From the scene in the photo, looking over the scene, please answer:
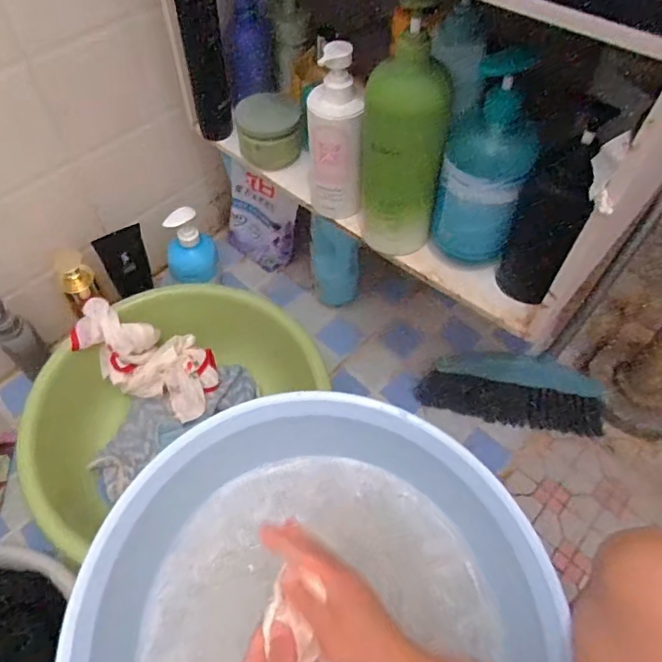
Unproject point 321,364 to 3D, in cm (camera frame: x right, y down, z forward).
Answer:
(-1.5, 4.8, 76.5)

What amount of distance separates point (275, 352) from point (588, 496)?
53.1 centimetres

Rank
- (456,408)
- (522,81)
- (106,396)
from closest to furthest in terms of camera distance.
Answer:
1. (522,81)
2. (106,396)
3. (456,408)

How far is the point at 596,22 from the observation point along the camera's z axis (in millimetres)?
307

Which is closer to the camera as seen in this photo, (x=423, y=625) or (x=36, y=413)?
(x=423, y=625)

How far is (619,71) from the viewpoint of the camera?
15.01 inches

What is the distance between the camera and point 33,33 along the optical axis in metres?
0.596

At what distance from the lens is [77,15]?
0.624m

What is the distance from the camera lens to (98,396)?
78.6 cm

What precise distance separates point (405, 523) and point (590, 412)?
19.22 inches

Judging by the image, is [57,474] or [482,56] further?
[57,474]

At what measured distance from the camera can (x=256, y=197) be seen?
0.932m

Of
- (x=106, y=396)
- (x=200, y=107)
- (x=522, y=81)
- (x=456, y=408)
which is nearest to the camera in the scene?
(x=522, y=81)

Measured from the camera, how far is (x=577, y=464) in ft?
2.841

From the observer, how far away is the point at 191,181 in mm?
965

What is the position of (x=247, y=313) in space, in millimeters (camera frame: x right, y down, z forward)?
(-134, -29, 804)

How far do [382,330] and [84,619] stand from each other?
646mm

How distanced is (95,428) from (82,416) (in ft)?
0.094

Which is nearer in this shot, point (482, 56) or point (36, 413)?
point (482, 56)

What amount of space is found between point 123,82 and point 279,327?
43.7 cm

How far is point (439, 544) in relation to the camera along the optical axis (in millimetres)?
530

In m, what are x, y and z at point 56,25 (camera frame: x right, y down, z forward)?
(-0.353, -0.393, 0.612)

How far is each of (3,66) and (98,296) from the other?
35.2 centimetres
